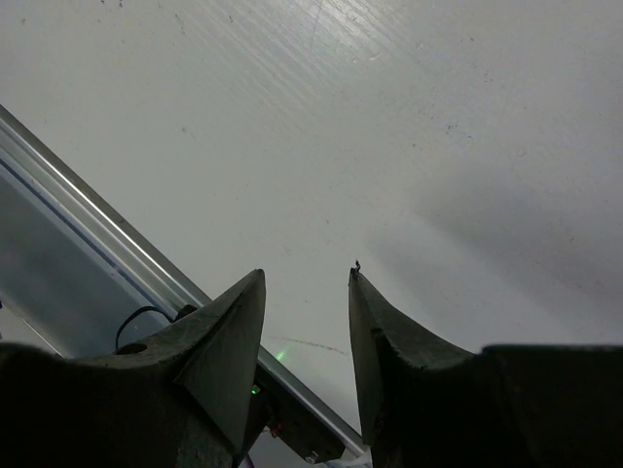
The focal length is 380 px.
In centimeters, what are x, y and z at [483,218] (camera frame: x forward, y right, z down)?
(17.2, 7.4, -0.6)

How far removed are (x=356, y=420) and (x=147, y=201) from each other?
0.250 metres

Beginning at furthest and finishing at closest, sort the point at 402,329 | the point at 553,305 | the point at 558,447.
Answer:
the point at 553,305
the point at 402,329
the point at 558,447

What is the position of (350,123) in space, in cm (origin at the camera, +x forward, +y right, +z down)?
(18.0, 1.5, -5.1)

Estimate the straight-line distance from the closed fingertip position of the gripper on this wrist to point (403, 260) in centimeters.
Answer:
7.7

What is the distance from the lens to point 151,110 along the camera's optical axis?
0.246 metres

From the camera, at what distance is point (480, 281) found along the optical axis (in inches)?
7.47

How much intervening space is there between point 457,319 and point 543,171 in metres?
0.095

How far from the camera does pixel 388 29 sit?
151mm

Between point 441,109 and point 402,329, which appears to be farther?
point 441,109

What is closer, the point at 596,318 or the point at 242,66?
the point at 596,318

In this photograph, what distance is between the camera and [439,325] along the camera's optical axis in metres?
0.218

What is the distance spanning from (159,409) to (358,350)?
0.216 ft

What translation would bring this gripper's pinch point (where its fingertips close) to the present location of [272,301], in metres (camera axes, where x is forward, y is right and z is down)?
(0.142, -0.031, 0.034)

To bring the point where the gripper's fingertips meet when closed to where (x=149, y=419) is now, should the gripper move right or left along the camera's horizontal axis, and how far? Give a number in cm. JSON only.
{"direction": "left", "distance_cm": 2.0}

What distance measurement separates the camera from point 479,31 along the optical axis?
0.446ft

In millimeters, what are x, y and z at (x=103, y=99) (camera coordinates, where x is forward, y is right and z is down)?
(265, -151, -92)

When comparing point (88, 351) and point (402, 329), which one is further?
point (88, 351)

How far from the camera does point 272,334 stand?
1.038 ft

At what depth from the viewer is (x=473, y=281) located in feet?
0.629

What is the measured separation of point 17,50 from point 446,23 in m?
0.315

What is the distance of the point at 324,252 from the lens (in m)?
0.234

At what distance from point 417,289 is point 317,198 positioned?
75 millimetres

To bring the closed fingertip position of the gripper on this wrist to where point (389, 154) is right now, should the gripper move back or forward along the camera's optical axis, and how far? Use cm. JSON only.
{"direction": "forward", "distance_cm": 3.0}

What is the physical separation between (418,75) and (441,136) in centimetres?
2.7

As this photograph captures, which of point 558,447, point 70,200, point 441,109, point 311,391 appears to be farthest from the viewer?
point 70,200

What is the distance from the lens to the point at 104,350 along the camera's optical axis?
0.571m
